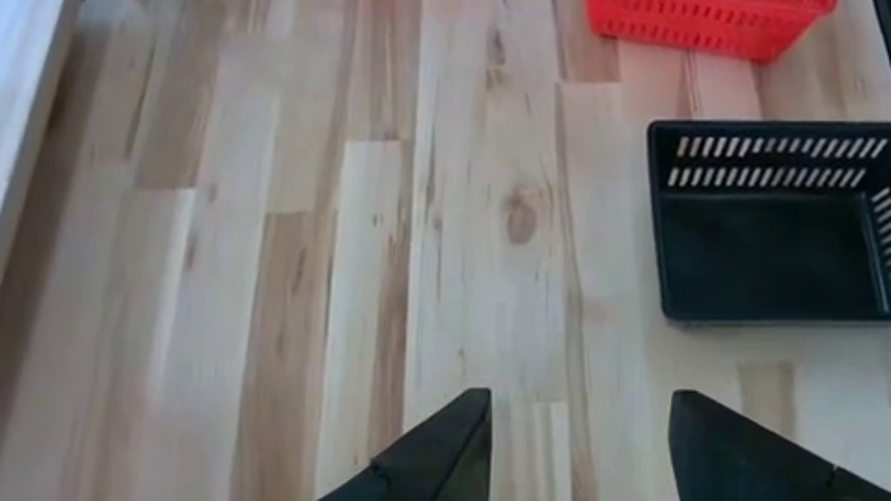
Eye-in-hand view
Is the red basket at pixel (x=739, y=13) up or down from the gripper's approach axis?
up
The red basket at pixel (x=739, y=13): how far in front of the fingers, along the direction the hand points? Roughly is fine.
30 centimeters
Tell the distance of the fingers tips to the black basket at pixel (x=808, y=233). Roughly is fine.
30 centimeters
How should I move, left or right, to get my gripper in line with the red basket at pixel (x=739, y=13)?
right
